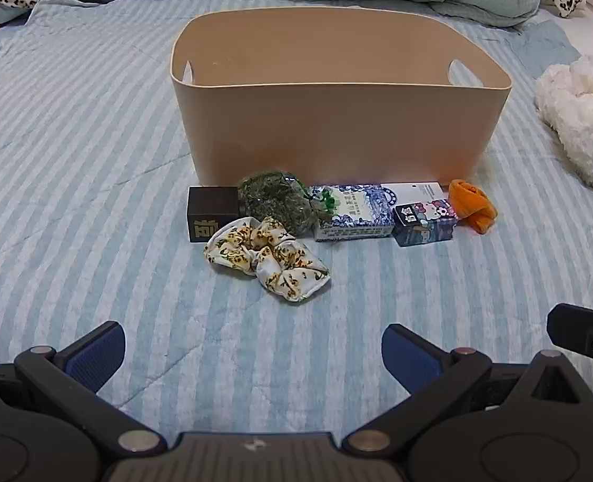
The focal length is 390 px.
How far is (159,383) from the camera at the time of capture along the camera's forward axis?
0.230 metres

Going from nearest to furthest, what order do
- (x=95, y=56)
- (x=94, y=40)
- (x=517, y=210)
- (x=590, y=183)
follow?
(x=517, y=210), (x=590, y=183), (x=95, y=56), (x=94, y=40)

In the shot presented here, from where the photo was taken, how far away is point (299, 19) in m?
0.390

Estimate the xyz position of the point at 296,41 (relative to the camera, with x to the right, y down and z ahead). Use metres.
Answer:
(0.004, -0.227, 0.409)

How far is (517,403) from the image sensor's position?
0.220 ft

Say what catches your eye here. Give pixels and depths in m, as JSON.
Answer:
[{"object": "blue-and-white box", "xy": [354, 210], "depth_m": 0.304}, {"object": "black box", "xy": [211, 213], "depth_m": 0.283}, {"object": "orange cloth", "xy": [471, 203], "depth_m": 0.310}, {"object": "cartoon-print box", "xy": [425, 220], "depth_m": 0.297}, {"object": "green packet", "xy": [278, 199], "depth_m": 0.291}, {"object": "floral scrunchie", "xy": [267, 256], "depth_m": 0.271}]

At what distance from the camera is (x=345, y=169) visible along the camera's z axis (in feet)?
1.023

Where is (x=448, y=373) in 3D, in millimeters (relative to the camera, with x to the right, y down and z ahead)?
(37, 32, 86)

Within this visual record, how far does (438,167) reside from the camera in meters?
0.326

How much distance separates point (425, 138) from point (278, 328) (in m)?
0.186

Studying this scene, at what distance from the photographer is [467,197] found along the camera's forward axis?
12.22 inches

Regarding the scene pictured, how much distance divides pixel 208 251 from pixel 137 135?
193 millimetres

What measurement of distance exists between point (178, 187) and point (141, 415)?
7.95 inches

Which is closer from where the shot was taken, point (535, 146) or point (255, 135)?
point (255, 135)

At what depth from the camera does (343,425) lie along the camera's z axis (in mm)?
223

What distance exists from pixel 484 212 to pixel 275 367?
21.6 centimetres

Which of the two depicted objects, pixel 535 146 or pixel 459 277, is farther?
pixel 535 146

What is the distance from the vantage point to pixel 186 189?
1.110 feet
